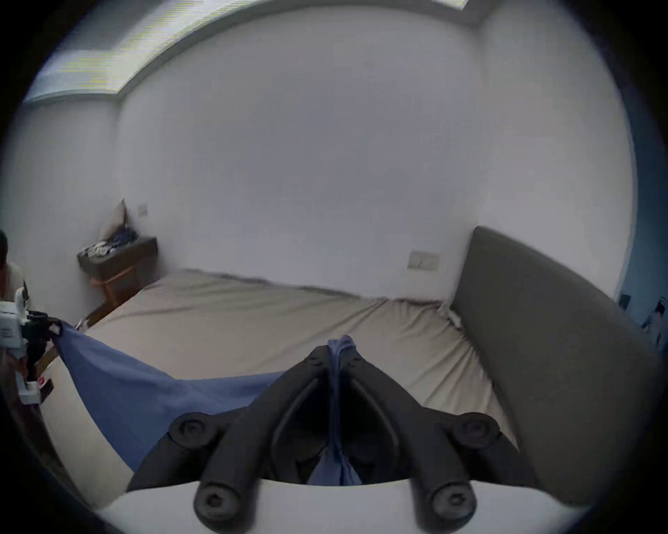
**How far is the spot at (396, 117) from me, looking through this camera?
Options: 757 millimetres | 349 millimetres**
757 millimetres

**Give the depth of the spot at (464, 322) relative to the camera.
Options: 3481 millimetres | 435 millimetres | 1740 millimetres | 870 millimetres**
870 millimetres

**How far does the spot at (281, 97) lie from the point of view of this shot?
Options: 771 millimetres | 1391 millimetres**
771 millimetres

**the depth at the spot at (270, 145)?
Options: 589 millimetres | 888 millimetres | 1340 millimetres**
888 millimetres

**Estimate the real-world distance between the spot at (402, 257) and the spot at (320, 196).
Options: 540 millimetres | 362 millimetres | 242 millimetres**
540 millimetres

**How far off is the spot at (320, 196) from whoever took this picture?
Options: 970 millimetres | 491 millimetres**
970 millimetres

**how far is it the spot at (482, 193) to the spot at (270, 145)
Options: 2257 millimetres | 599 millimetres | 309 millimetres | 1163 millimetres**
1163 millimetres

**How far from the spot at (396, 117) is the spot at (464, 322)?
Options: 738 millimetres | 1099 millimetres**
1099 millimetres

